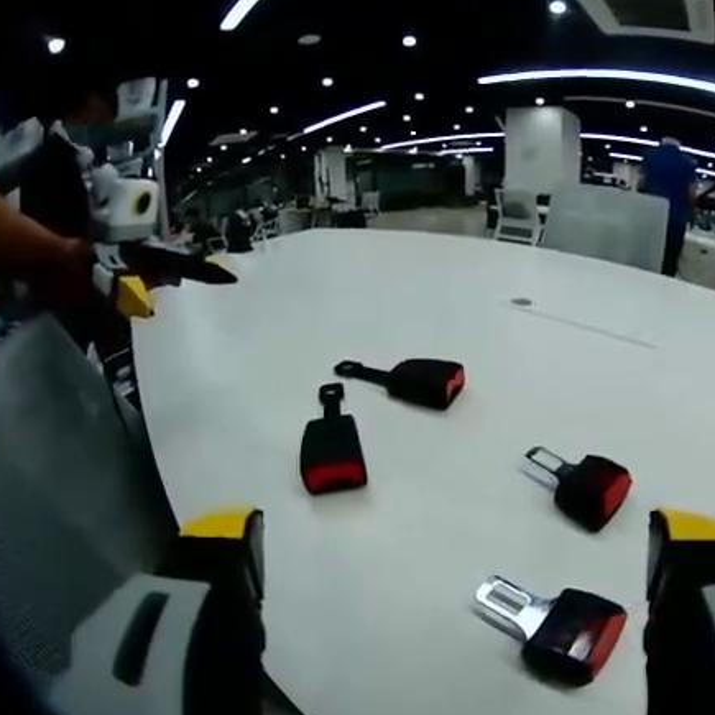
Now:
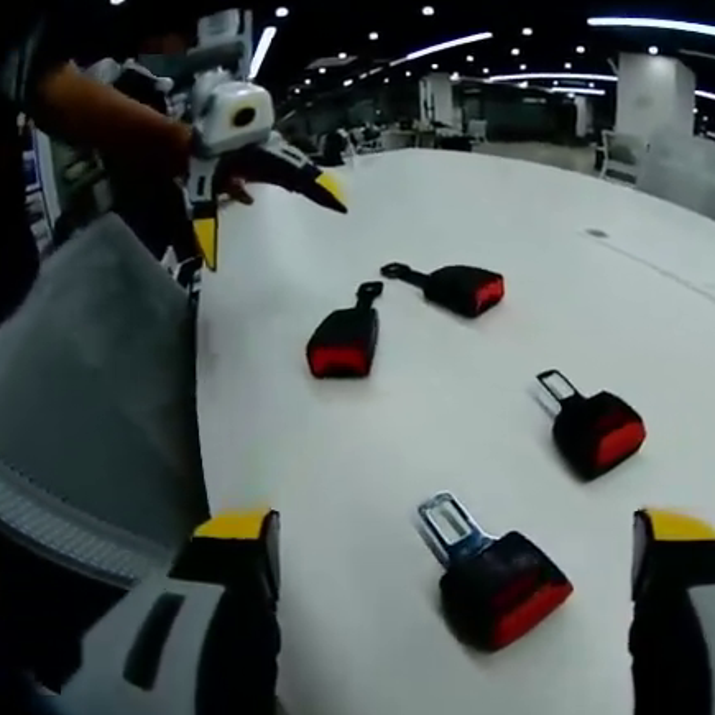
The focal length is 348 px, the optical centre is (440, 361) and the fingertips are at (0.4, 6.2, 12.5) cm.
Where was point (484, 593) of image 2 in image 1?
[562, 643]
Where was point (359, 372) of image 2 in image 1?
[357, 482]
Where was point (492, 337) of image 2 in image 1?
[465, 424]
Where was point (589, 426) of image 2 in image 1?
[588, 488]
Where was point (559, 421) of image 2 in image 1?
[559, 490]
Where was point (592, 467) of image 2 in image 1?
[598, 520]
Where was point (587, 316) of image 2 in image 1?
[542, 387]
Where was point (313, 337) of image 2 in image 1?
[302, 457]
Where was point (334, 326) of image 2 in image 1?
[318, 441]
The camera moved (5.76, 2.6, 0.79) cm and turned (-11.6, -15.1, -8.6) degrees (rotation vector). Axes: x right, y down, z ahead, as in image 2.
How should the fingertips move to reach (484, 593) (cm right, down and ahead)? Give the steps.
Same point in image 1: (562, 643)
Lens distortion: too large to triangulate
Depth: about 11.9 cm
Right of the camera: about 1.8 cm
Down from the camera: about 9.5 cm
Offset = (right, down, depth) - fingertips = (1.8, 9.5, 11.9) - (0.4, 6.2, 12.5) = (1.4, 3.3, -0.6) cm
If I closed now, would that point be between the fingertips? no
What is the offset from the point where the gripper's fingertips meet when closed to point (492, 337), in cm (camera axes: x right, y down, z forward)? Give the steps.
Same point in image 1: (465, 424)
Lens distortion: small
Corrected for the turn = (465, 424) rotated by (11.6, 15.1, 8.6) degrees = (555, 364)
Shift in x = 555 - 492 = 63 px
Pixels from centre = 555 - 440 = 115 px
Depth = (focal length * move right - pixels from centre * move ahead) / shift = (348 * 5.76 - 115 * 0.79) / 63 = (2004.48 - 90.85) / 63 = 1913.63 / 63 = 30.4 cm
Right of the camera = (x - centre x) * depth / focal length = (492 - 440) * 30.4 / 348 = 4.5 cm
Down from the camera = (y - centre y) * depth / focal length = (337 - 361) * 30.4 / 348 = -2.1 cm
Offset = (right, down, depth) - fingertips = (4.5, -2.1, 30.4) - (0.4, 6.2, 12.5) = (4.1, -8.3, 17.9) cm
If I closed now, would that point be between the fingertips? no
